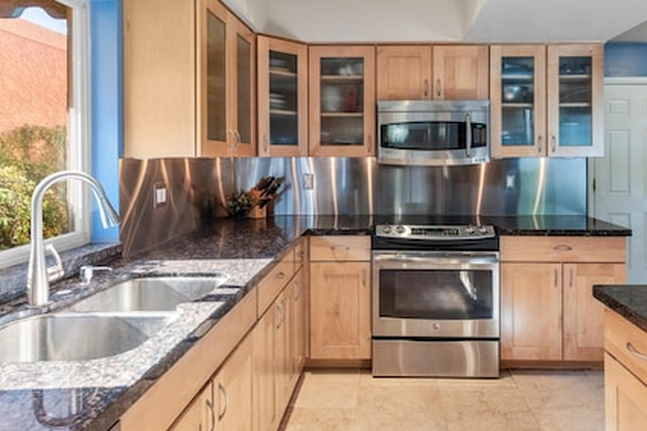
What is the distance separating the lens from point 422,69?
330cm

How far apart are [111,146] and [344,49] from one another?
1.70m

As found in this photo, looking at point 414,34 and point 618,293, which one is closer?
point 618,293

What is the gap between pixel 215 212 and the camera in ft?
11.5

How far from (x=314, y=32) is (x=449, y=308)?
6.43 ft

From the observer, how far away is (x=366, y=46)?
11.0ft

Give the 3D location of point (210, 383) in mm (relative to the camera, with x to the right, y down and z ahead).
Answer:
(-304, 460, 1453)

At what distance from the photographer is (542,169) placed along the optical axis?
3539 millimetres

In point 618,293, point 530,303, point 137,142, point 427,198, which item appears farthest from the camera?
point 427,198

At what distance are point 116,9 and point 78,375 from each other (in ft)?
5.74

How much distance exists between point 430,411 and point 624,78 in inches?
125

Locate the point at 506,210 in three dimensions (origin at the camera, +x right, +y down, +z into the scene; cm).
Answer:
(133, -3, 358)

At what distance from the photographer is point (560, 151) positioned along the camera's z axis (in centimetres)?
321

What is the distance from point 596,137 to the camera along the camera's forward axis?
3.19 meters

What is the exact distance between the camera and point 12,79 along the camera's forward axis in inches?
75.8

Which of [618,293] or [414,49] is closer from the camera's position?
[618,293]

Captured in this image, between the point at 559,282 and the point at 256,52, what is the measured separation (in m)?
2.34

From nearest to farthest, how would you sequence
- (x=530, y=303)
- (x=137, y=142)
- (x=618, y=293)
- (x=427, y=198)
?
1. (x=618, y=293)
2. (x=137, y=142)
3. (x=530, y=303)
4. (x=427, y=198)

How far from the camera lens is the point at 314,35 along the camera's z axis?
3332mm

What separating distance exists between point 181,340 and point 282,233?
1717 mm

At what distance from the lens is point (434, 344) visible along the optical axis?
118 inches

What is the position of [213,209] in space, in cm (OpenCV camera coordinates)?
(-72, -4, 349)
